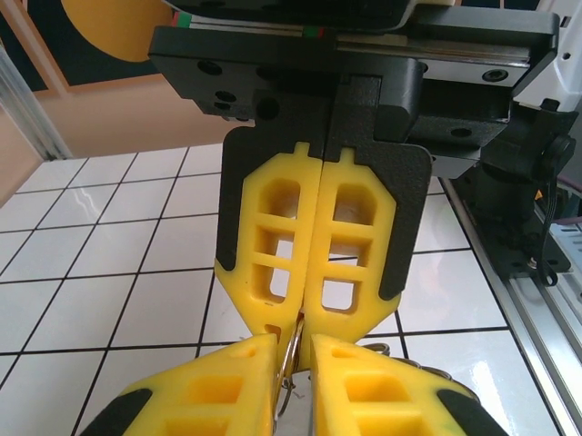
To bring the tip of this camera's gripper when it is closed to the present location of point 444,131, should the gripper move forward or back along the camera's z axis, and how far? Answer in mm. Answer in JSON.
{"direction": "forward", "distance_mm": 22}

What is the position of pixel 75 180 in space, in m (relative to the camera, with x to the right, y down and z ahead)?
(-0.376, -0.070, 0.628)

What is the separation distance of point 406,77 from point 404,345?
0.991 ft

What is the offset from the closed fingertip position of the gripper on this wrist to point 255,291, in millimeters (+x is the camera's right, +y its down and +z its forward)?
(-11, -14, 8)

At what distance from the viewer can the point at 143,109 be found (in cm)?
69.9

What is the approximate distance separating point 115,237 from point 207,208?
0.133m

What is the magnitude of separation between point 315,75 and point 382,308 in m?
0.063

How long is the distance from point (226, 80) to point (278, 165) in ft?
0.102

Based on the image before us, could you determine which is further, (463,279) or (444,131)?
(463,279)

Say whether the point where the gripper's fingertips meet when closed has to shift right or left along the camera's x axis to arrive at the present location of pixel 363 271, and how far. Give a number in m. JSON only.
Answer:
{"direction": "right", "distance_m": 0.018}

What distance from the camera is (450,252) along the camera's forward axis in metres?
0.405

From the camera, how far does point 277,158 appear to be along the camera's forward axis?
0.093m

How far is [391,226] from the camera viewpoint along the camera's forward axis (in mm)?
92

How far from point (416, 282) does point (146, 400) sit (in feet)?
1.187

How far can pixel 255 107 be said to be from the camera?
9.7cm

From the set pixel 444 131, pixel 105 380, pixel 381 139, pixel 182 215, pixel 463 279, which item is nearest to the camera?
pixel 381 139

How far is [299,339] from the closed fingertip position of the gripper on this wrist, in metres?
0.006

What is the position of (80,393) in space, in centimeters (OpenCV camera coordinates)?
(-20.0, 16.7, 34.2)

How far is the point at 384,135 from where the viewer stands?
9.0 cm

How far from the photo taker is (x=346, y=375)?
0.231 ft

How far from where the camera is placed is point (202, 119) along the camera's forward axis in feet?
2.333

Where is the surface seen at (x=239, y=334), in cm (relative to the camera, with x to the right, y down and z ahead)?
(-5.1, 11.7, 36.6)

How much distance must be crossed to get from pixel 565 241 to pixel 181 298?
435 mm

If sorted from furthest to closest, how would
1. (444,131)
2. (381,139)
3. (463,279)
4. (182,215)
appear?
(182,215)
(463,279)
(444,131)
(381,139)

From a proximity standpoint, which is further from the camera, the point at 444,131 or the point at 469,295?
the point at 469,295

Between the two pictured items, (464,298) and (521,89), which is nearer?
(521,89)

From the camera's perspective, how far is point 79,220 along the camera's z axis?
541 millimetres
